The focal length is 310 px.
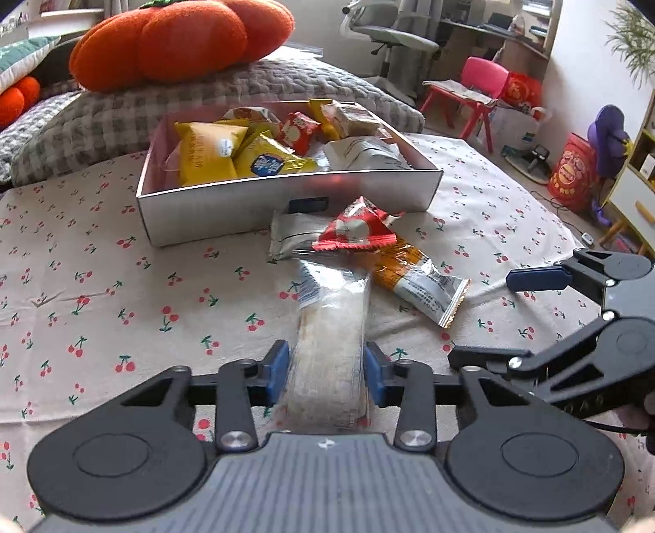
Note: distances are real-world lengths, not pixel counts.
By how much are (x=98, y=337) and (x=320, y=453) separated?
0.175 m

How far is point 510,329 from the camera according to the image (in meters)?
0.195

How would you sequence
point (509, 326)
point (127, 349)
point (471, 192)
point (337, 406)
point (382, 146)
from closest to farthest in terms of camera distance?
point (337, 406)
point (127, 349)
point (509, 326)
point (382, 146)
point (471, 192)

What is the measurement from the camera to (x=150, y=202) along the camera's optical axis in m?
0.178

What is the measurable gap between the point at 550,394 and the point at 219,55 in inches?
17.13

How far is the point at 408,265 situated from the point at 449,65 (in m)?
2.344

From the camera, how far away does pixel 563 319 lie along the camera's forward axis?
0.208 meters

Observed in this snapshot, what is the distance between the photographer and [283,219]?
0.218 meters

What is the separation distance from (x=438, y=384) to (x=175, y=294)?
16.8cm

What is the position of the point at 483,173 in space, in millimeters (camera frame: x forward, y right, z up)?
(379, 230, 152)

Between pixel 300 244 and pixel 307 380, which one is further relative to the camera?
pixel 300 244

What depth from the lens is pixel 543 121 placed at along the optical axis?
117.6 centimetres

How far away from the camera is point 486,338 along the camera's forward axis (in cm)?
18.8

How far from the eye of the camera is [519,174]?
1282 mm

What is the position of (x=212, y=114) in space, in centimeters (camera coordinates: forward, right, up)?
(31.3, -13.6, 19.9)

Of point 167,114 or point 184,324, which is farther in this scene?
point 167,114

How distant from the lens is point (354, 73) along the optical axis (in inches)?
79.13

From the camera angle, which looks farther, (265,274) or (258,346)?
(265,274)

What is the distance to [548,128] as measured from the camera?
119.6 centimetres

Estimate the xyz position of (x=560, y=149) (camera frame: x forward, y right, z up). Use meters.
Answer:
(1.160, 1.269, 0.695)

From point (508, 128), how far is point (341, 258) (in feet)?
5.504

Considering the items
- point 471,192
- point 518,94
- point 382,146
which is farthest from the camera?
point 518,94

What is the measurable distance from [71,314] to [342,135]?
0.888 feet
